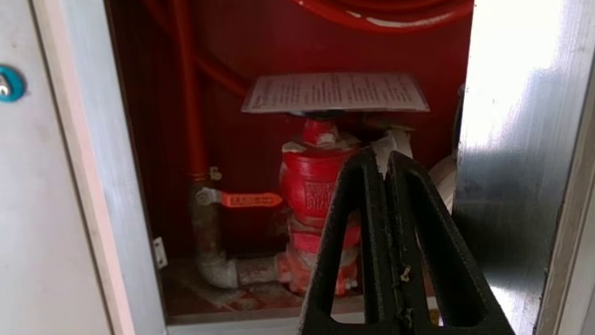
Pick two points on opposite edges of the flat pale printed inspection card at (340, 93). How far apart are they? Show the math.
Physical size ≈ 19.7 cm
Opposite edges: (247, 96), (421, 91)
Apparent size = sqrt((421 - 247)^2 + (96 - 91)^2) = 174 px
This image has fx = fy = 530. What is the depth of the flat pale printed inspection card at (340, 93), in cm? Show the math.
Depth = focal length * physical size / apparent size = 530 * 19.7 / 174 = 60.0 cm
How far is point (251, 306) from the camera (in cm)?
70.3
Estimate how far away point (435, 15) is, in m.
0.566
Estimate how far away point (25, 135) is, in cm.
74.7
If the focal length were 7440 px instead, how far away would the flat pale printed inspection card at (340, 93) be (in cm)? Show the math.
Depth = focal length * physical size / apparent size = 7440 * 19.7 / 174 = 842.3 cm
